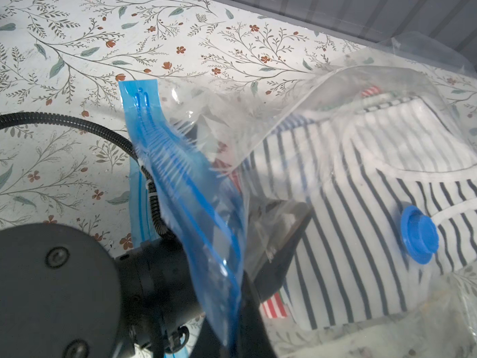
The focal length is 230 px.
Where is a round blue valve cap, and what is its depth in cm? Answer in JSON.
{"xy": [416, 224], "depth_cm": 21.9}
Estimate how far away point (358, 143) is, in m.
0.27
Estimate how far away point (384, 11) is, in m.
0.42
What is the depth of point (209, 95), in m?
0.35
